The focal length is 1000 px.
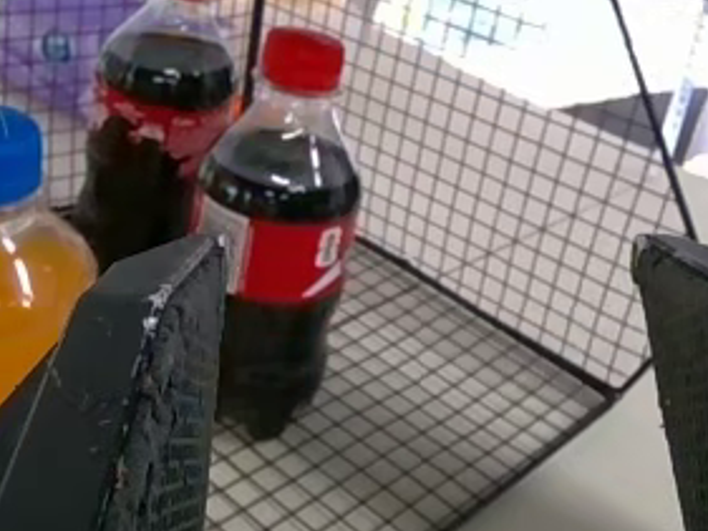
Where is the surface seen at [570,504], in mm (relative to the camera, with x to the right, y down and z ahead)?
(81, 90, 382)

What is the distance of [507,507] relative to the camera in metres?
0.375

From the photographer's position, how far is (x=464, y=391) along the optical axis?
1.412ft

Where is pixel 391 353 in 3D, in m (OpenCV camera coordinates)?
(0.017, 0.038, 0.444)

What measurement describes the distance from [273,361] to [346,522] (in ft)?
0.202

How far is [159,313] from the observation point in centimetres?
7.8

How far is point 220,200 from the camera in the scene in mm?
337

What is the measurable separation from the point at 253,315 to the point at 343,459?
7.2cm

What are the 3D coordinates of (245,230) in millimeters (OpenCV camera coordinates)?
(-36, -12, 335)

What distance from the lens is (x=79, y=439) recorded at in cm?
6.6

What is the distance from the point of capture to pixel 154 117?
39.2 cm

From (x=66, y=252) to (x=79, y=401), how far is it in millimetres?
191

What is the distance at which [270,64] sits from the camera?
330 millimetres

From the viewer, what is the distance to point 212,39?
39.9 cm

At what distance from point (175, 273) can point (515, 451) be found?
1.102ft

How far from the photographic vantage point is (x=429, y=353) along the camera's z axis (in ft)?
1.473
